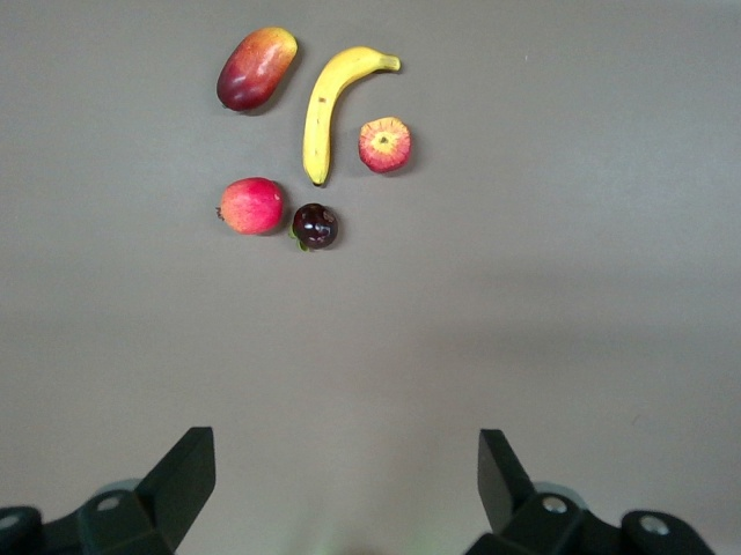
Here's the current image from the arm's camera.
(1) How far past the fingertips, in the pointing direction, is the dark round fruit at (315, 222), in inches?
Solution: 17 inches.
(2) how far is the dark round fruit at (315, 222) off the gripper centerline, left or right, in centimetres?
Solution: Left 7 centimetres.
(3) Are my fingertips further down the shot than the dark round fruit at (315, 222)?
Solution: Yes.
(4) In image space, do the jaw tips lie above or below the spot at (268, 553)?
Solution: Above.
